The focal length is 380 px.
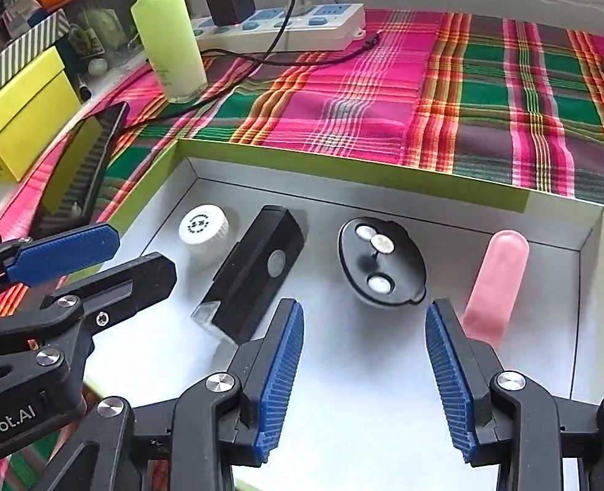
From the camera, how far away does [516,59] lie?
0.265m

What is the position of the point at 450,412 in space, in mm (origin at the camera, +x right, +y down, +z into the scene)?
(34, 41, 80)

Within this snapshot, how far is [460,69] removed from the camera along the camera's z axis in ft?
0.881

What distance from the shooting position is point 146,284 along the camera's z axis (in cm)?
13.1

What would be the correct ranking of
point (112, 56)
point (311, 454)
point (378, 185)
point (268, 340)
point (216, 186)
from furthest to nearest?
point (112, 56), point (216, 186), point (378, 185), point (311, 454), point (268, 340)

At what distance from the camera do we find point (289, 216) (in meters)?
0.177

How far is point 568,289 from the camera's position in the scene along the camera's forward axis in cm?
14.1

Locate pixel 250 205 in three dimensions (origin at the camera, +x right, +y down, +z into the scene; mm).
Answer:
(-31, -23, 221)

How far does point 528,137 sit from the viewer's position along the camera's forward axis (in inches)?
8.01

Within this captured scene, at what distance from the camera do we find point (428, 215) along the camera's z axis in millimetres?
178

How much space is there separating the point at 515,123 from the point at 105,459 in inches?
10.61

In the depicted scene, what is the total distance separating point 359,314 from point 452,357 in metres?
0.081

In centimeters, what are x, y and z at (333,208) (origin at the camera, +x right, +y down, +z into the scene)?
(1.7, -2.0, 20.3)

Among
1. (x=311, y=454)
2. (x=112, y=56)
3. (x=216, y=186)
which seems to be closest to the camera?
(x=311, y=454)

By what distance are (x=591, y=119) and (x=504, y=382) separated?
243 mm

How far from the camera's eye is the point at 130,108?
0.360 meters

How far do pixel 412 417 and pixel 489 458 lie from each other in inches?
2.93

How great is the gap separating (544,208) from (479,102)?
0.133 meters

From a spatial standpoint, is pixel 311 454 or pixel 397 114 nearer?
pixel 311 454

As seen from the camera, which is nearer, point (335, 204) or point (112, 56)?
point (335, 204)

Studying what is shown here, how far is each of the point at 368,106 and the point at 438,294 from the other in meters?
0.153

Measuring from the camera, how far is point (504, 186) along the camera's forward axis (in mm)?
144

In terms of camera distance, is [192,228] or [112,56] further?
[112,56]
